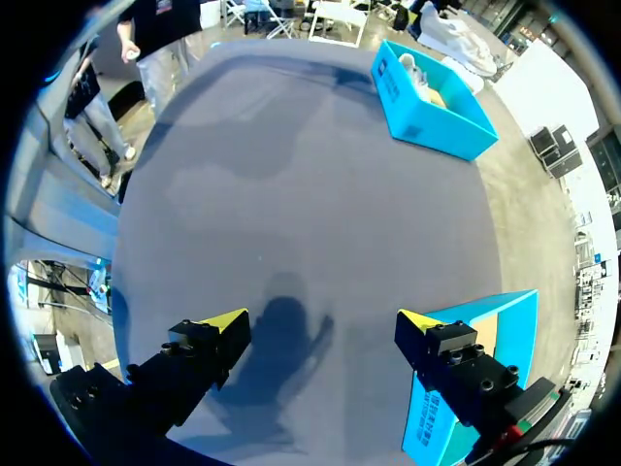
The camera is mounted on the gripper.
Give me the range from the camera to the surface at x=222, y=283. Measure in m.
0.305 m or so.
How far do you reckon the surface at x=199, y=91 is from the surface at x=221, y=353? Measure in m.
It comes to 0.659 m.
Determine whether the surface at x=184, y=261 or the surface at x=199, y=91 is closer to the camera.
The surface at x=184, y=261 sits closer.
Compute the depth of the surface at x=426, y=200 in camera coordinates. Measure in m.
It's roughly 0.414 m from the lens.
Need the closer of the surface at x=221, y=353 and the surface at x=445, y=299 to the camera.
That would be the surface at x=221, y=353.
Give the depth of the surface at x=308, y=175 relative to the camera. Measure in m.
Around 0.378 m.
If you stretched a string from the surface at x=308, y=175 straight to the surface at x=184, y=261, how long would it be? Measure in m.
It comes to 0.281 m.
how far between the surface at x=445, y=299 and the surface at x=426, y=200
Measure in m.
The distance is about 0.222 m.
